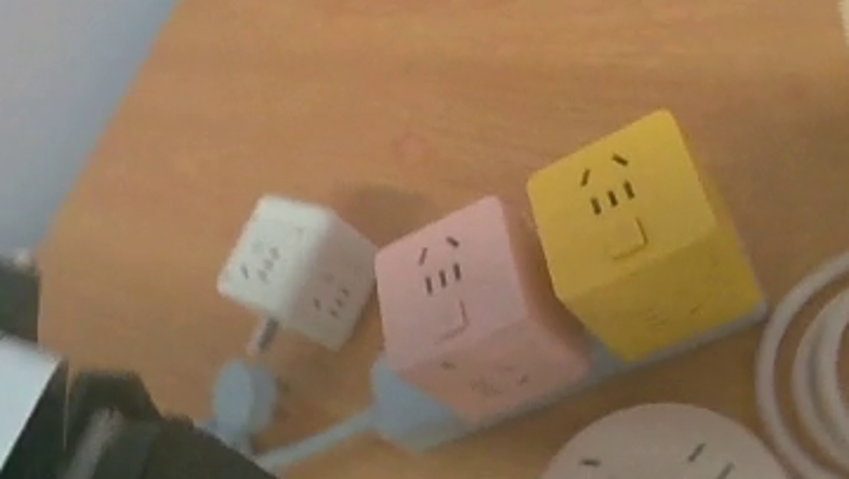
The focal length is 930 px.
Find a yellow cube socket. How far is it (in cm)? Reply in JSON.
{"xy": [649, 270], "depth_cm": 31.0}
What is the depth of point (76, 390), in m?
0.199
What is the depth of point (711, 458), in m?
0.327
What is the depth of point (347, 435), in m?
0.447
